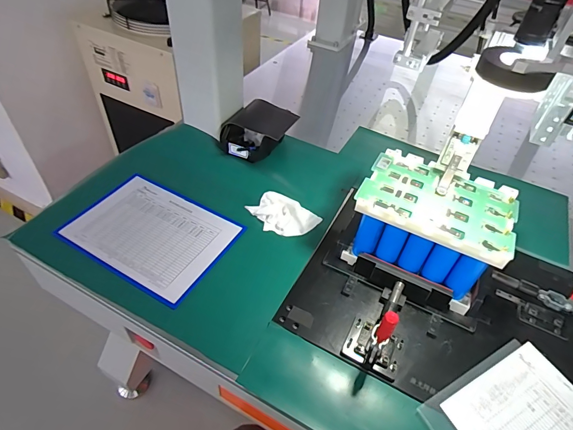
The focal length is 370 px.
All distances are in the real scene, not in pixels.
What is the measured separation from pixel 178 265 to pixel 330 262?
0.934 feet

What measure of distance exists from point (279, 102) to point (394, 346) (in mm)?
1136

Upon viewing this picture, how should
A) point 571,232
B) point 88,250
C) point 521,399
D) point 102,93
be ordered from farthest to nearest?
1. point 102,93
2. point 571,232
3. point 88,250
4. point 521,399

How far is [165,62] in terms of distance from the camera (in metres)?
1.20

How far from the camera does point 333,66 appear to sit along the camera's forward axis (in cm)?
149.8

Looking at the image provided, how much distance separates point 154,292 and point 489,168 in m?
0.88

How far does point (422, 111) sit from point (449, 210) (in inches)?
26.71

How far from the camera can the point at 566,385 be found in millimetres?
564

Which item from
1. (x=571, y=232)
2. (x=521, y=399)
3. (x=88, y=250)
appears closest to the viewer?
(x=521, y=399)

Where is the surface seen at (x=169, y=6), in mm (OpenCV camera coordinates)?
(-246, -438, 770)

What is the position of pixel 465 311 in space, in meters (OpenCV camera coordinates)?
(0.301, 0.162, 0.616)

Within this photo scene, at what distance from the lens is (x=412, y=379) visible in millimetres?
562

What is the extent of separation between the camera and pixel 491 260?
53.3 centimetres

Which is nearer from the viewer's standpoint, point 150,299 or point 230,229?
point 150,299

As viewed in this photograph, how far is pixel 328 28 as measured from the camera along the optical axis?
141.8 centimetres

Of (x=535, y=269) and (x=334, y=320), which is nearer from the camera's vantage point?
(x=334, y=320)

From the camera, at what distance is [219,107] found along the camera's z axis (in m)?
0.87

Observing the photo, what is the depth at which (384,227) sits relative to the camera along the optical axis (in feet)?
2.03

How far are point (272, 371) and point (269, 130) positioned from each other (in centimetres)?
57.2

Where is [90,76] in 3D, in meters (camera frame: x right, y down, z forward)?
(-0.718, -0.509, 1.343)

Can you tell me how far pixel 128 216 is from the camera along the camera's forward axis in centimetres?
74.9

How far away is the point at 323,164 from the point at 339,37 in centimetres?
75.4

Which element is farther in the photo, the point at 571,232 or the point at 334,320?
the point at 571,232
